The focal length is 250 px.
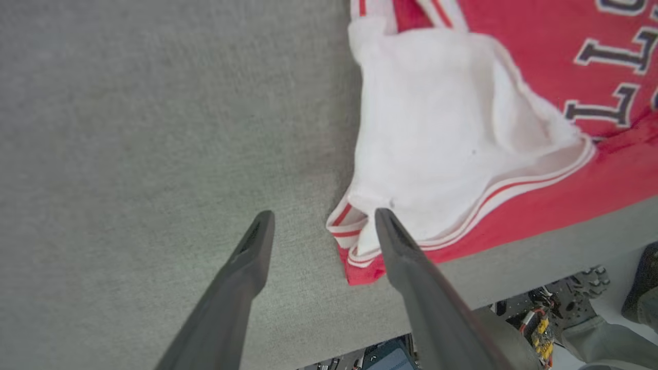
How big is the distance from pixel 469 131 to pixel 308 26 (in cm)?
10.3

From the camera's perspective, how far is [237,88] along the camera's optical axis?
0.425ft

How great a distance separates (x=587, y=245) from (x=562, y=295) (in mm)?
425

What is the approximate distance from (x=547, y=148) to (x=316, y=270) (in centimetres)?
16.8

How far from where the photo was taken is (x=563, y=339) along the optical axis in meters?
0.564

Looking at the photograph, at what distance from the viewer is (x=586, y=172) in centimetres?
17.5

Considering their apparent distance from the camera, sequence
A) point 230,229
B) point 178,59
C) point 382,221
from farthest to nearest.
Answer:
point 230,229, point 178,59, point 382,221

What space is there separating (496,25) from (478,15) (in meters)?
0.015

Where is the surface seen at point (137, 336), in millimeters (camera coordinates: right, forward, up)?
(-130, 168, -109)

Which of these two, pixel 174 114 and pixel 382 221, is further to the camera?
pixel 174 114

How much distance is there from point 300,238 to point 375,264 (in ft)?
0.173

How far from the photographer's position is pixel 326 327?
0.196 metres

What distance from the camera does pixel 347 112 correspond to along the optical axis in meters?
0.143

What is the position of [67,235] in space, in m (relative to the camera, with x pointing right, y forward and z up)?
(-0.147, 0.137, -0.032)

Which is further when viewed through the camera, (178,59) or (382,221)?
(178,59)

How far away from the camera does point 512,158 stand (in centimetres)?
15.3

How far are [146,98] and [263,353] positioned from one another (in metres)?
0.194

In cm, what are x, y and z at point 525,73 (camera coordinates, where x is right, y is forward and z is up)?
(12.1, 14.7, 6.4)

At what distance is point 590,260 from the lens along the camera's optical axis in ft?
0.778

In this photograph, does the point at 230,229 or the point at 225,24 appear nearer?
the point at 225,24

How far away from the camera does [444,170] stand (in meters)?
0.145

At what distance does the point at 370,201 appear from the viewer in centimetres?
14.1

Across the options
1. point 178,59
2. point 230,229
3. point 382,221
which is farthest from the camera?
point 230,229
